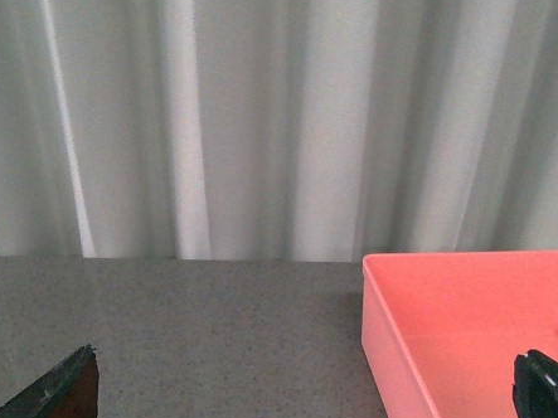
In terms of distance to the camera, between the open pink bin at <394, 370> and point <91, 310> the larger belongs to point <91, 310>.
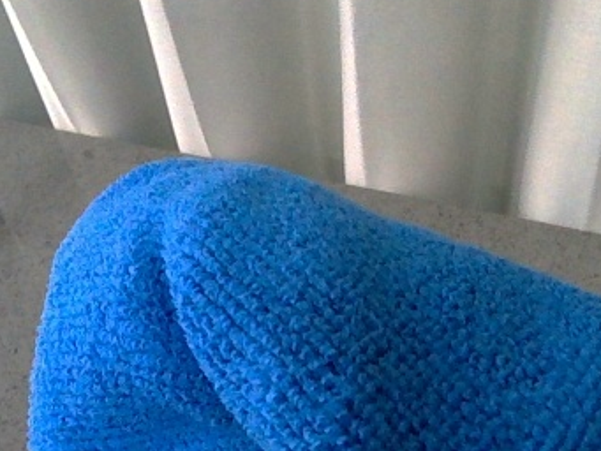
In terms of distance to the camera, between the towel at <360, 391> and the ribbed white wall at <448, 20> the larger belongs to the ribbed white wall.
